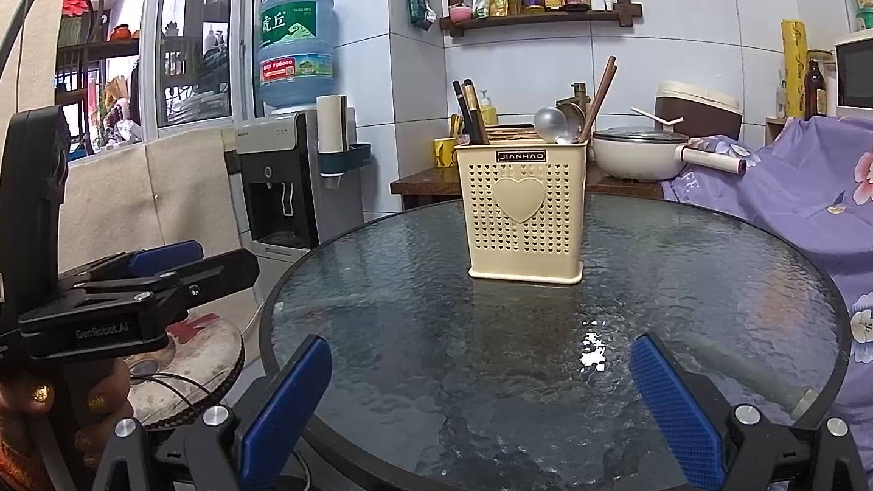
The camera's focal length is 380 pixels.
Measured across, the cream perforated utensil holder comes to 13.4 centimeters.
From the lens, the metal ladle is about 40.8 centimeters away.
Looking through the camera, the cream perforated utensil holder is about 40.9 centimeters away.
